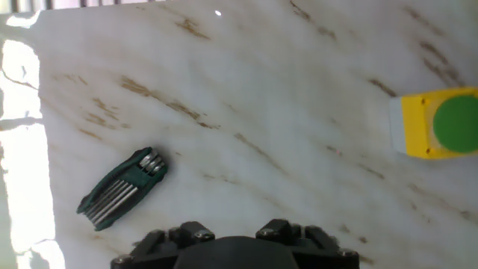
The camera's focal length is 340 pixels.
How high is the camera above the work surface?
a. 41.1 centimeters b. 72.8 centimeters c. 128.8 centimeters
a. 41.1 centimeters
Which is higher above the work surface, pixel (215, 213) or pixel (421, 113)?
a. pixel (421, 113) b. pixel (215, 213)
a. pixel (421, 113)
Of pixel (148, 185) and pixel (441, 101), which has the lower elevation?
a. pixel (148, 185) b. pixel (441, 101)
a. pixel (148, 185)
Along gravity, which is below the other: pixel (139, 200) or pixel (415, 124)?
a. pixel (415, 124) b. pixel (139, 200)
b. pixel (139, 200)
